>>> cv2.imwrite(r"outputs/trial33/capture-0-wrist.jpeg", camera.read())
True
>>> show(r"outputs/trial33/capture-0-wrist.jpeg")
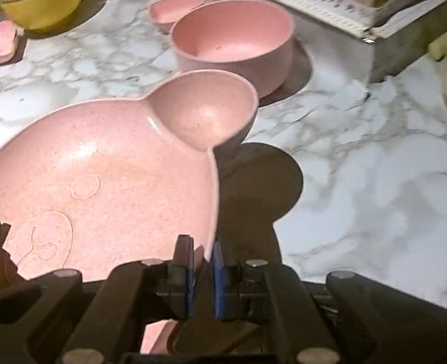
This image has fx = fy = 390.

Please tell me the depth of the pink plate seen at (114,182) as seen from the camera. 21.0 centimeters.
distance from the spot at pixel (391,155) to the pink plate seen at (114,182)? 21.5 centimeters.
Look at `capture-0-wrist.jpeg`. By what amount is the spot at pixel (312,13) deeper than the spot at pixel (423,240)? 9.1 centimeters.
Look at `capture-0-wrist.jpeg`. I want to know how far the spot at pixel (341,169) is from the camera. 29.9 centimeters.
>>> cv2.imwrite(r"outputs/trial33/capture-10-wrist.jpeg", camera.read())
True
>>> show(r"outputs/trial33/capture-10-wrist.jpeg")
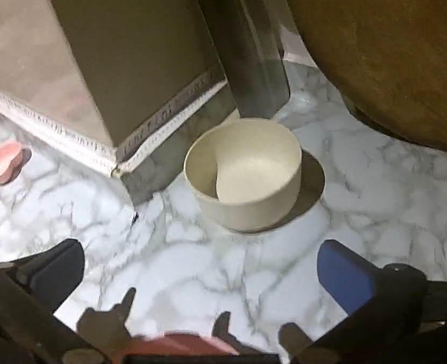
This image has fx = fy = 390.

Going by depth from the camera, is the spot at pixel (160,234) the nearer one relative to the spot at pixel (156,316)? No.
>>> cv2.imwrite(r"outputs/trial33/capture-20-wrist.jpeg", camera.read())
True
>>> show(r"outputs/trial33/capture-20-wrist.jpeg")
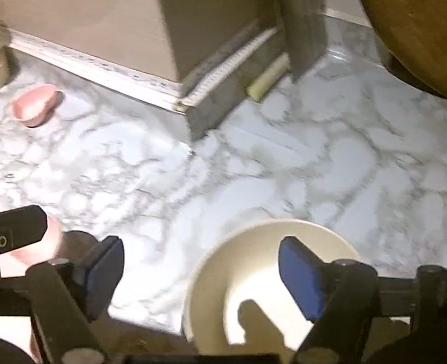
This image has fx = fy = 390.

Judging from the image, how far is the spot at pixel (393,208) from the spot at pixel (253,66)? 23.6 centimeters.
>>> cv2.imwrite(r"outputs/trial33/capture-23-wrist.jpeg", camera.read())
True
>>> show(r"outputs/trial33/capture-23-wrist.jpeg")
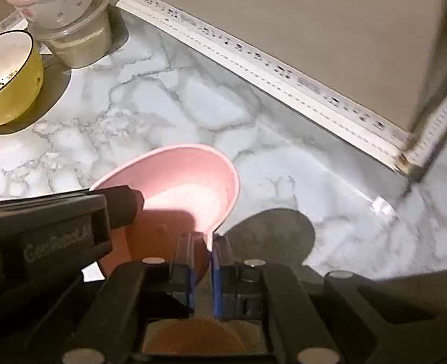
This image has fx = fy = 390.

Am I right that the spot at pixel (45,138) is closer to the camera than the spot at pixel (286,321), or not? No.
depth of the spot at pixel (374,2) 20.8 centimeters.
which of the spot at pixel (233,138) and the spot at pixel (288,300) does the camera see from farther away The spot at pixel (233,138).
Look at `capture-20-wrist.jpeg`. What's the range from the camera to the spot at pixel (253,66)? 47.0 centimeters.
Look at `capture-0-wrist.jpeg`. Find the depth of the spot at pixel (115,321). 6.9 centimeters.
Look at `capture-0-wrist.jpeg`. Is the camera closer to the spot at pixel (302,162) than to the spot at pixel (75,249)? No.
